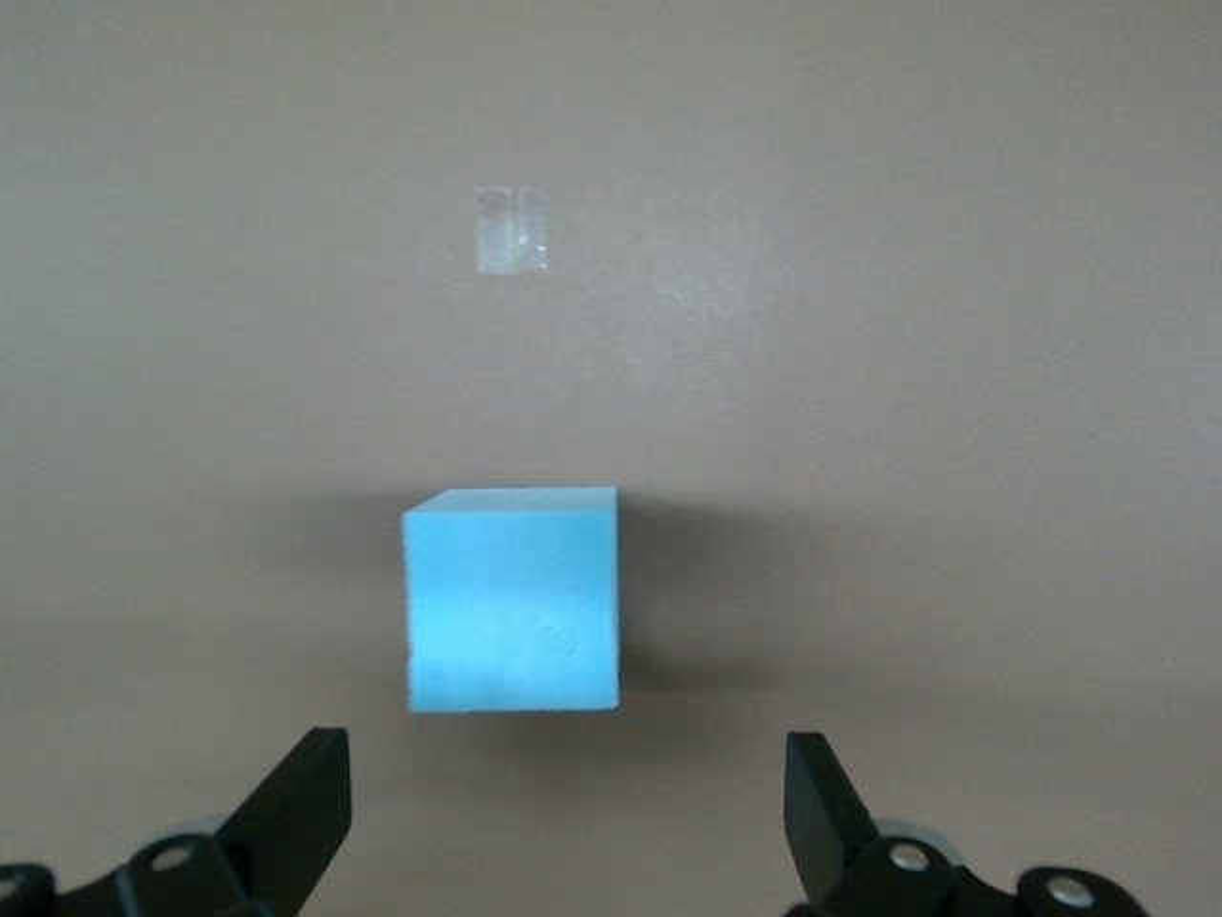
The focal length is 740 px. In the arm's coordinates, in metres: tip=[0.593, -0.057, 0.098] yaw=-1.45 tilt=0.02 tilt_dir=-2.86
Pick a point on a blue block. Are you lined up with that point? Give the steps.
Blue block: pixel (512, 604)
Going straight down, the gripper lands at: (582, 653)
Error right in the image ≈ -0.020 m
Error up in the image ≈ 0.016 m
Image right, in the arm's axes = (cos(yaw), sin(yaw)) = (cos(-1.45), sin(-1.45)) = (0.121, -0.993)
Image up, in the arm's axes = (-sin(yaw), cos(yaw)) = (0.993, 0.121)
Move = error right * image right + error up * image up = -0.020 * (0.121, -0.993) + 0.016 * (0.993, 0.121) = (0.013, 0.022) m
New position = tip + move = (0.593, -0.057) + (0.013, 0.022) = (0.606, -0.035) m
Distance to move = sqrt(0.013^2 + 0.022^2) = 0.026 m
Lined up (within 0.02 m)? 0.026 >= 0.02, so no
